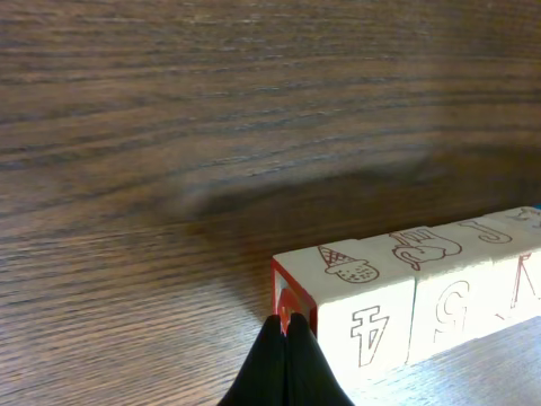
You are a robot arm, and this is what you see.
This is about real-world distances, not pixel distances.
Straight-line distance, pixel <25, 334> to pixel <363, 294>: 8 cm.
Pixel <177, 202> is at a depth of 10 cm.
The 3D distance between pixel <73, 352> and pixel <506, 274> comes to 13 cm.
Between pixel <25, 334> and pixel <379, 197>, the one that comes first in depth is pixel <25, 334>.
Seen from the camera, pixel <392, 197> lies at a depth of 13 cm.
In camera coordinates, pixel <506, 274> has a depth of 11 cm.
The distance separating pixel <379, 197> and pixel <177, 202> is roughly 7 cm.
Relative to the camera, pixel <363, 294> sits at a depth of 9 cm.
